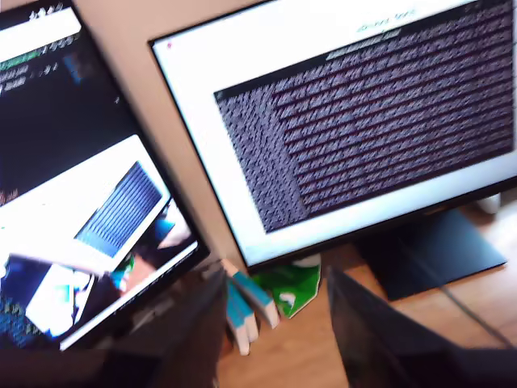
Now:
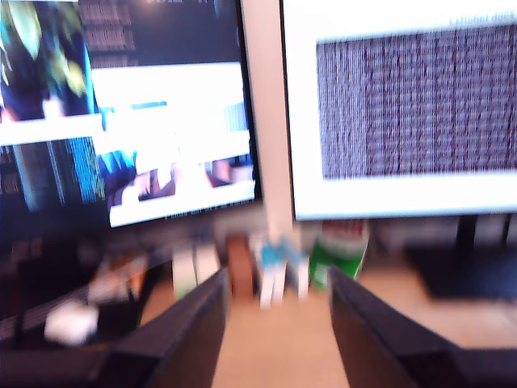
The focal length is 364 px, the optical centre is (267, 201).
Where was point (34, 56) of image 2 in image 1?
out of view
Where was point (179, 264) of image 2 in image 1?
hidden
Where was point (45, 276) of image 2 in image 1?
out of view
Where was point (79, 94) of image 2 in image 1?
out of view
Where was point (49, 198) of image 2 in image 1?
out of view
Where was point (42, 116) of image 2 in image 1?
out of view
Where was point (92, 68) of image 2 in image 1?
out of view
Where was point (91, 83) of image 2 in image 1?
out of view
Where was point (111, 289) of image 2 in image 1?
out of view
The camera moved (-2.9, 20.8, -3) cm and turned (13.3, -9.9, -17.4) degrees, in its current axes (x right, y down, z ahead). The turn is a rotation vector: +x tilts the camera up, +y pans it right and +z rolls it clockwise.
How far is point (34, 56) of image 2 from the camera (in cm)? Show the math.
Same point in image 1: out of view, so can't triangulate
Depth ~ 41.4 cm
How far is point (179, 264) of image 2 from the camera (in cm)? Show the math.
Same point in image 1: hidden, so can't triangulate
Depth ~ 51.7 cm
